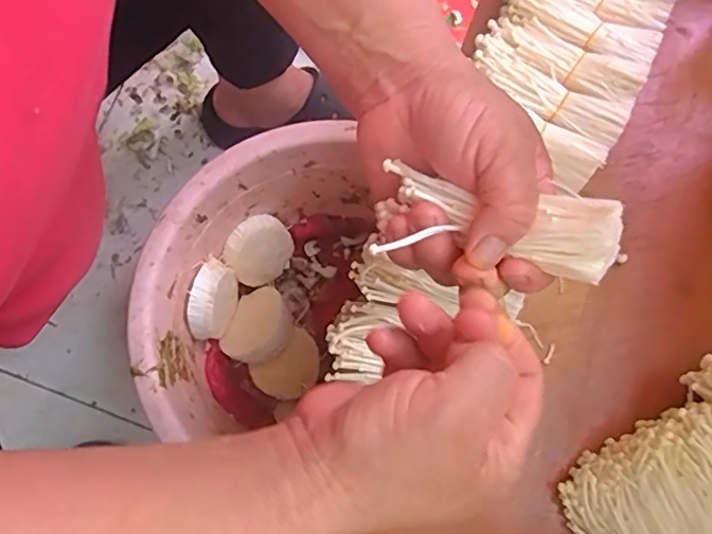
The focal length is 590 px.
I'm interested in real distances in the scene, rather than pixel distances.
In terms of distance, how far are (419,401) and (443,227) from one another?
93 millimetres

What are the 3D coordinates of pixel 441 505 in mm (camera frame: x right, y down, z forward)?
(30, 85, 210)

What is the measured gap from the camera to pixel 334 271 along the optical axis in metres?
0.739

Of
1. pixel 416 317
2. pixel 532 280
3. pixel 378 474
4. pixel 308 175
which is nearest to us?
pixel 378 474

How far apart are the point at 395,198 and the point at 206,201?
13.79 inches

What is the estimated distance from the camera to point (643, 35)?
18.30 inches

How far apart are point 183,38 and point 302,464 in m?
0.731

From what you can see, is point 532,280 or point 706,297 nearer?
point 532,280

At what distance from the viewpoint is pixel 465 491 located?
209mm

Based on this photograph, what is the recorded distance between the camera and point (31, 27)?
0.727 ft

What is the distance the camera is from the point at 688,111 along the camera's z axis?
0.509 m

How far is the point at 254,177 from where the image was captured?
61.9 centimetres

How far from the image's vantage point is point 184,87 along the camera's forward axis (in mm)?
791

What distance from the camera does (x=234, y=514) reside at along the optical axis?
204 mm

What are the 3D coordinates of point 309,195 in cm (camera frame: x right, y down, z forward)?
(-5.4, -8.2, 69.0)

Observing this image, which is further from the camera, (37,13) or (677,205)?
(677,205)

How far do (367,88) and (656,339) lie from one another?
0.305 meters

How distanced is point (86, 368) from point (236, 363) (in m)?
0.189

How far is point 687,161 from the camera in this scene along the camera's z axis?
489 millimetres

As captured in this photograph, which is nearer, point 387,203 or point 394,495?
point 394,495

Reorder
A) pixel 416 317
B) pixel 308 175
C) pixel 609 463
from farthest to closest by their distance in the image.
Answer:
pixel 308 175, pixel 609 463, pixel 416 317

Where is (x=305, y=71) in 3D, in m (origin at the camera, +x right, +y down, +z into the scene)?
(-0.062, -0.235, 0.724)
